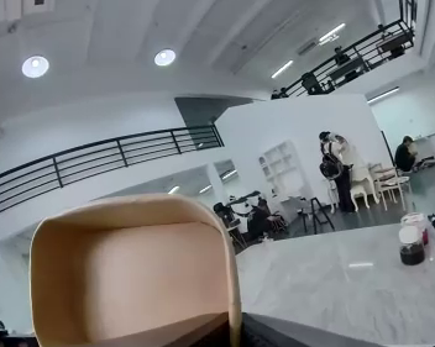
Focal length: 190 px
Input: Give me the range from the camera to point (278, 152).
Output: 4.61 metres.
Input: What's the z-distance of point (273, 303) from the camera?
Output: 0.53 metres.
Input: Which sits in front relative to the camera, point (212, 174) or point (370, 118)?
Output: Point (370, 118).
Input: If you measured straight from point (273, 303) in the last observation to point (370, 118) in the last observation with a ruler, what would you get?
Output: 4.14 metres.
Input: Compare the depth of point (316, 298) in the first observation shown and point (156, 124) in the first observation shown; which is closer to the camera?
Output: Point (316, 298) in the first observation shown.
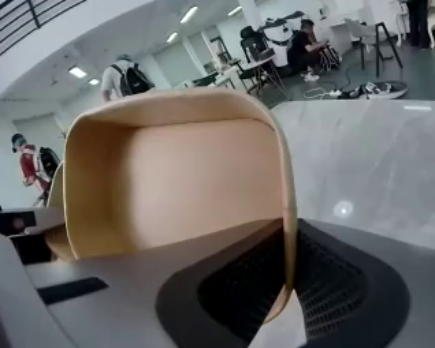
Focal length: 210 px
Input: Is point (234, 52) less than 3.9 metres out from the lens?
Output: No.
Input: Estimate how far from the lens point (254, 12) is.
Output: 3.45 metres.
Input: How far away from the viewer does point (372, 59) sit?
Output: 2.03 metres.
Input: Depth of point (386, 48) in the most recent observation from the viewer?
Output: 1.98 metres.
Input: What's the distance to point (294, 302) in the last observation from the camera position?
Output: 0.27 metres.
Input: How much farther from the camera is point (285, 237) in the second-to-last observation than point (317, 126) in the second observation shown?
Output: 2.79 metres.
